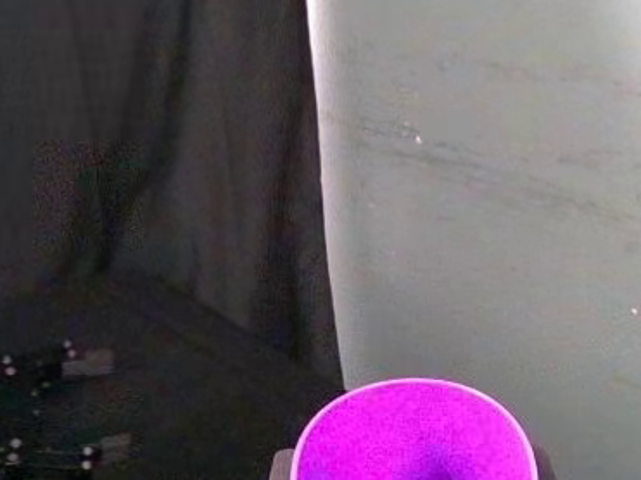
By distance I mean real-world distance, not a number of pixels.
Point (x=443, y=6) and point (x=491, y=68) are 10.3 cm apart.
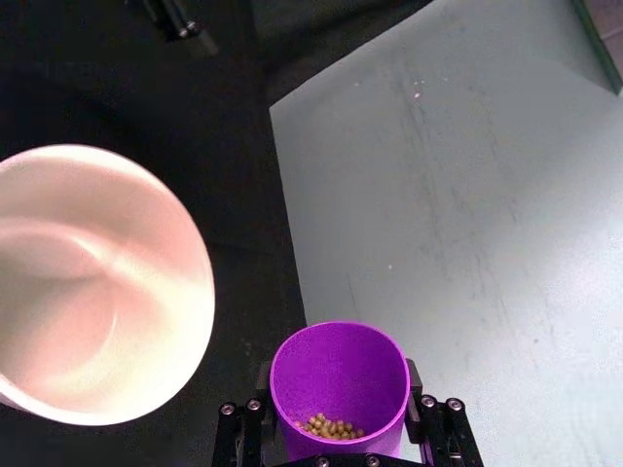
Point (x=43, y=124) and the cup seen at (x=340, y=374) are 25.8 cm apart.
